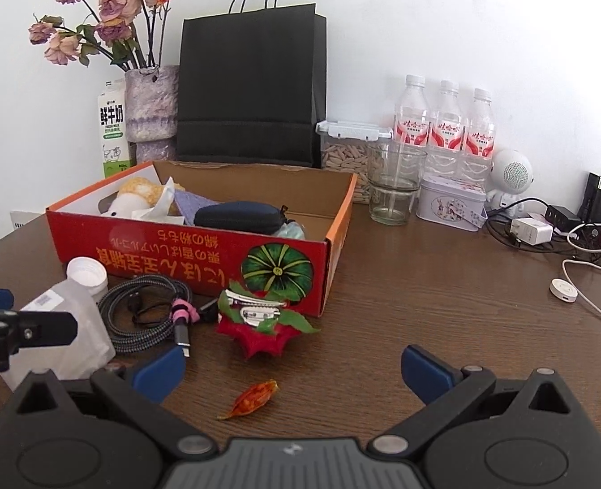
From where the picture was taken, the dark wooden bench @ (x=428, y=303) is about 30 centimetres away.
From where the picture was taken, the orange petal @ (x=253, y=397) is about 18 centimetres away.
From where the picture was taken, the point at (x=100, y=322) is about 19 centimetres away.
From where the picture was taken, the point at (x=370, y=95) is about 56 centimetres away.
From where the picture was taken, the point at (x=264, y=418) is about 18 centimetres away.
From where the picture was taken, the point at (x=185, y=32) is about 48 centimetres away.
